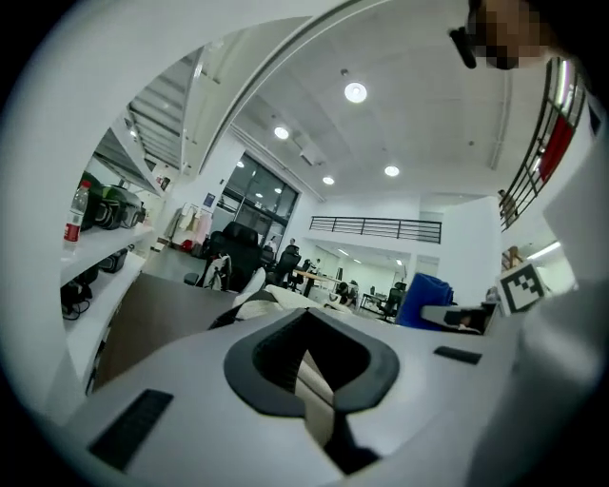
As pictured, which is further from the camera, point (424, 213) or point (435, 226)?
point (424, 213)

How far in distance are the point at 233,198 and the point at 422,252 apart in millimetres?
7159

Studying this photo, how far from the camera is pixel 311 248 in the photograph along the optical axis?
7916 millimetres

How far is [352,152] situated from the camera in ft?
16.883

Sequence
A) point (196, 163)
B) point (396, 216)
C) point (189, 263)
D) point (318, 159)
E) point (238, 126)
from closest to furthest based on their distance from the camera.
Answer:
1. point (196, 163)
2. point (189, 263)
3. point (238, 126)
4. point (396, 216)
5. point (318, 159)

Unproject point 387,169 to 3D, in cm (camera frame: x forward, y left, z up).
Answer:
(441.5, -295.7, 244.1)

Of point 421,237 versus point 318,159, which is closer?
point 421,237

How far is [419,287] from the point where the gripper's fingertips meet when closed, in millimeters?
208

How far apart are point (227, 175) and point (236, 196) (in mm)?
881

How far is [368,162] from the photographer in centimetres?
525.7

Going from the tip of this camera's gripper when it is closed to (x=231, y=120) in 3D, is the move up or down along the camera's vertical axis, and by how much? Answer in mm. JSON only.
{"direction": "up", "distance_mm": 1930}

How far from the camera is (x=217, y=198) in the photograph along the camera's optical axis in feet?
14.840

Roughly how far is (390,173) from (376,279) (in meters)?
5.052

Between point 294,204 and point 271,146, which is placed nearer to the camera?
point 271,146

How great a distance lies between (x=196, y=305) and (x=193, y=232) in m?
4.901

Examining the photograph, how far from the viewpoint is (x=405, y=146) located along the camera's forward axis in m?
3.920

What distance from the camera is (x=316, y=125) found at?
4486mm

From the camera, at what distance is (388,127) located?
3634 millimetres

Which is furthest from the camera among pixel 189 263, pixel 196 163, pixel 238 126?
pixel 238 126

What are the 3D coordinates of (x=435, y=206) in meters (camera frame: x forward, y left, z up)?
(4.515, -5.243, 1.255)

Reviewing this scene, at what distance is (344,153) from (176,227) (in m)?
6.773

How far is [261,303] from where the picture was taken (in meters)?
0.178

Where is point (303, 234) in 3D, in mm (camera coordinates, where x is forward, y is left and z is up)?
(7438, 91, 189)

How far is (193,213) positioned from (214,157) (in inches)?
84.60

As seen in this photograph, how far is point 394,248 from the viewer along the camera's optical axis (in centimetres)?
469.6

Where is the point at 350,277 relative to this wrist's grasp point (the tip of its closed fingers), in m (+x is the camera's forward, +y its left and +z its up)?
(7.567, -2.563, -2.155)

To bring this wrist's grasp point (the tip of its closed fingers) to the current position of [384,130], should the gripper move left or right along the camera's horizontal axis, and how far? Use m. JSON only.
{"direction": "right", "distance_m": 2.694}
